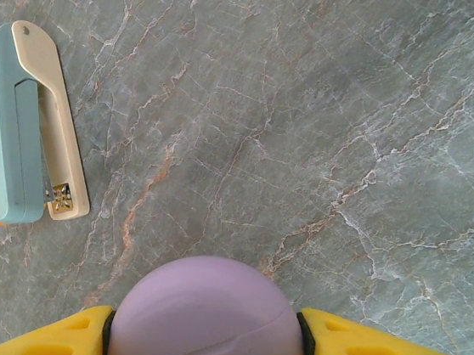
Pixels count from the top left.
- from the fingertips, is the lilac charging case at (205, 335) under 4 cm away
True or false?
= true
